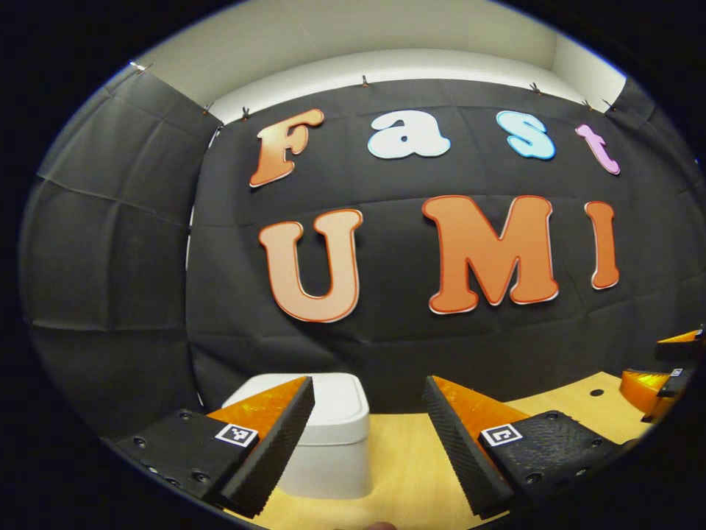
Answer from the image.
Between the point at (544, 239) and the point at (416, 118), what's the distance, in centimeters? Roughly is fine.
Somewhere around 58 cm.
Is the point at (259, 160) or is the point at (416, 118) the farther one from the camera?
The point at (259, 160) sits farther back.
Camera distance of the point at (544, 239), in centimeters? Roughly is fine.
Its depth is about 47 cm.
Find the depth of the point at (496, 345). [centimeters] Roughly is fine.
Roughly 52 cm from the viewpoint.
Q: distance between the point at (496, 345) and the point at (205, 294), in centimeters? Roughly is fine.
About 92 cm apart.
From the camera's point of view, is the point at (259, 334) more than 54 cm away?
Yep
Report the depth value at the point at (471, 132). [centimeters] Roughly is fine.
Roughly 55 cm from the viewpoint.
